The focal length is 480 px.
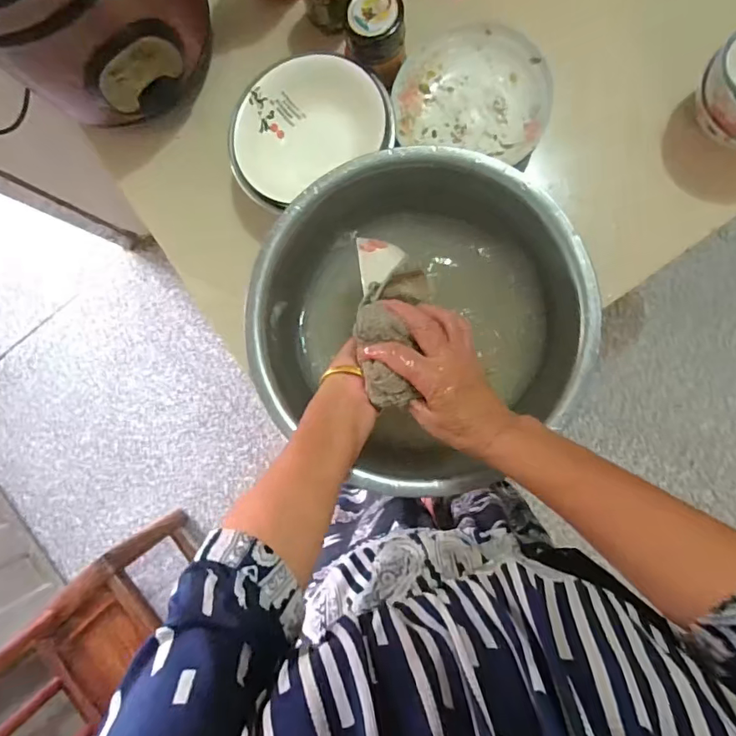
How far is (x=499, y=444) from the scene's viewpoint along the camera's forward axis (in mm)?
384

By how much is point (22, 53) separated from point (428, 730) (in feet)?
2.097

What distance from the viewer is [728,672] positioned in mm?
293

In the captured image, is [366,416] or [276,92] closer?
[366,416]

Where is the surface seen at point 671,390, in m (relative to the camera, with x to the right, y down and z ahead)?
(0.660, 0.046, 1.115)

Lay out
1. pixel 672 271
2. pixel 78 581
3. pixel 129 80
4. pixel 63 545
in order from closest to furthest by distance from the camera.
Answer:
pixel 129 80
pixel 78 581
pixel 672 271
pixel 63 545

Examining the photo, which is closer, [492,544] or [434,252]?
[492,544]

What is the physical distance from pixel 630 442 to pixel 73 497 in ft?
4.465

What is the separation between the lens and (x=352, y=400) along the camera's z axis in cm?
41.4

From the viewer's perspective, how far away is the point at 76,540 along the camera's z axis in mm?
1214

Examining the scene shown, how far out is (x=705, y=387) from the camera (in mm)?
1108

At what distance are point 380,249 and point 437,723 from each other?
1.169 feet

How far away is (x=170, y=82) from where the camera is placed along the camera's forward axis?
0.564 m

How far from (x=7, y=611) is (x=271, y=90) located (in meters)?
1.286

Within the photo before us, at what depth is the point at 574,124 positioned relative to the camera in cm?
60.3

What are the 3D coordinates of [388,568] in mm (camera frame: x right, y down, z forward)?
(16, 165, 410)

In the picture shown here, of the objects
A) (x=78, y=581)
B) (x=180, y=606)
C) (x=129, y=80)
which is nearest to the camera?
(x=180, y=606)

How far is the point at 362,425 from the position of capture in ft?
1.354

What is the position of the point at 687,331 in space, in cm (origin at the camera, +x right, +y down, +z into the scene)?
(69.5, -8.3, 110.9)

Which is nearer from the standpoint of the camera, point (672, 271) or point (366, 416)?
point (366, 416)

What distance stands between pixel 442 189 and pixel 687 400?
2.833ft

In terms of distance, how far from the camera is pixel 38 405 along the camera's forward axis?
1239mm

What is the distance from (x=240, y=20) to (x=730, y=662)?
804 millimetres
